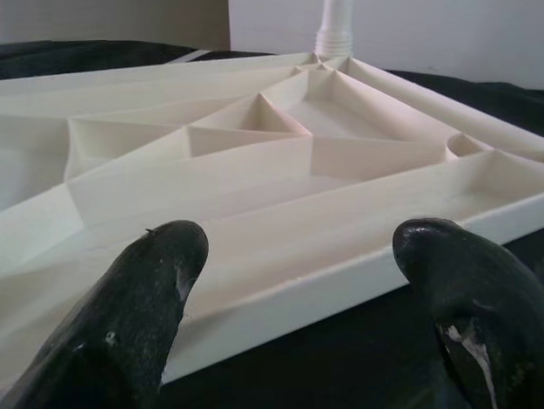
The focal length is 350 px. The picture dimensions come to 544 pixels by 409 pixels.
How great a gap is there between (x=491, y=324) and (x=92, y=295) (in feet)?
0.237

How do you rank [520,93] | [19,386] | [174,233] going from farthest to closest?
[520,93]
[174,233]
[19,386]

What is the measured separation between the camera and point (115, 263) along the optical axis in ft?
0.242

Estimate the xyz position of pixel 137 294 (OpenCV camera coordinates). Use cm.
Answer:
(-2.6, 1.7, 6.7)

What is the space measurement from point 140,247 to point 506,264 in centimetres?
7.5

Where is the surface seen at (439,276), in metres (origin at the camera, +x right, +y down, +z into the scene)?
(0.037, 0.016, 0.078)

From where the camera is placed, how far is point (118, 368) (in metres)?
0.060

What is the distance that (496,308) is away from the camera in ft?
0.203

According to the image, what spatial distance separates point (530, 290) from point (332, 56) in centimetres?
38.5

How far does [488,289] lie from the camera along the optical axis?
0.065 m

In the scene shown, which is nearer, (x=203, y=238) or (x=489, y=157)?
(x=203, y=238)

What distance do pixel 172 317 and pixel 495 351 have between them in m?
0.062

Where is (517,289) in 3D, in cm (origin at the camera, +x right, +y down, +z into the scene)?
(4.4, 1.5, 6.3)

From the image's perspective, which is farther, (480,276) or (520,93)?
(520,93)

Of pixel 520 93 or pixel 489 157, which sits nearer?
pixel 489 157

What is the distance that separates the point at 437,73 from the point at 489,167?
9.89 inches

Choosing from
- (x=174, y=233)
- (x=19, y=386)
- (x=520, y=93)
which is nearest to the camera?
(x=19, y=386)

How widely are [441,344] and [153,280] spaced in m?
0.065

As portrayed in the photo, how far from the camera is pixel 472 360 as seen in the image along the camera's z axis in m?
0.066

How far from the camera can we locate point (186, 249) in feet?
0.285

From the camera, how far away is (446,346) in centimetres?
7.5

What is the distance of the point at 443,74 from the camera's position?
16.31 inches

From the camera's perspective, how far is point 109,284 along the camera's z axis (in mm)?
67
